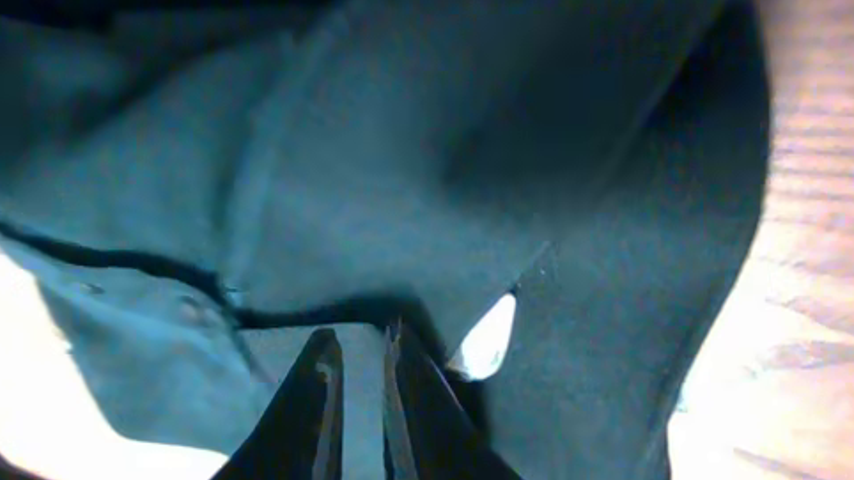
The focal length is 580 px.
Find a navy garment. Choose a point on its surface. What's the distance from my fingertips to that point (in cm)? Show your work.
Where the fingertips would meet: pixel (356, 371), depth ≈ 9.5 cm
Navy garment: pixel (369, 108), depth ≈ 12.5 cm
Ahead = object depth − fingertip depth = 12.5 − 9.5 = 3.0 cm
Right of the fingertips ≈ 0.3 cm
Down from the fingertips ≈ -4.6 cm
Straight-line distance = √(ahead² + right² + down²) = √(3.0² + 0.3² + (-4.6)²) = 5.5 cm
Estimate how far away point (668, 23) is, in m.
0.110
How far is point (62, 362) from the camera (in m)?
0.296
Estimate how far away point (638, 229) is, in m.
0.122
